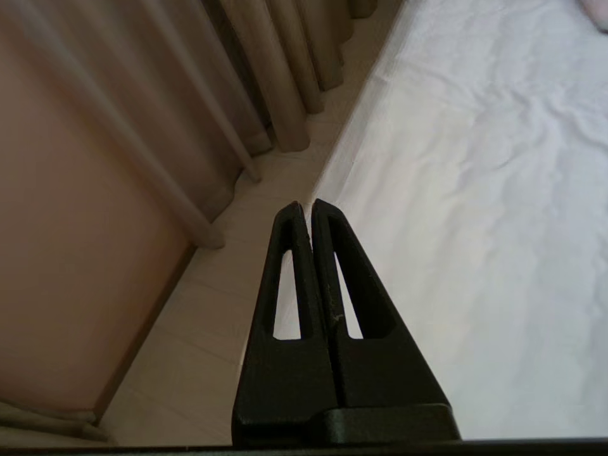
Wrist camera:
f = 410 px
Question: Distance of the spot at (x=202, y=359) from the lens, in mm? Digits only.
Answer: 1329

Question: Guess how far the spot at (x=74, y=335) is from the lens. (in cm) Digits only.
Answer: 116.4

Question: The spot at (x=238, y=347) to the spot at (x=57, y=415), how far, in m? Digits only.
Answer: 0.567

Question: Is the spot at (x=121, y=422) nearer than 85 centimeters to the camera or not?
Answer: no

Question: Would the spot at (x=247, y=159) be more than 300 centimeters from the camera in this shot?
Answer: no

